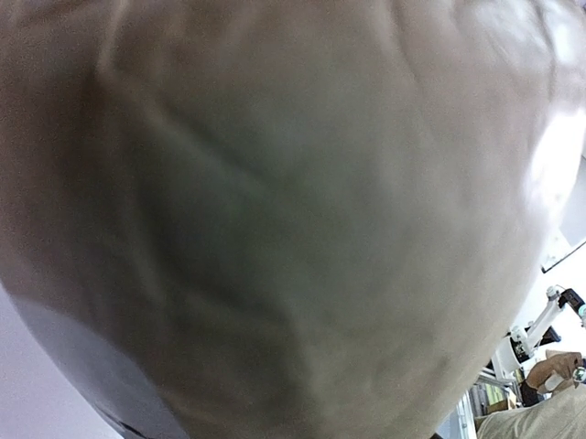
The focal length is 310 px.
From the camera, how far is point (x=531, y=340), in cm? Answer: 66.4 centimeters
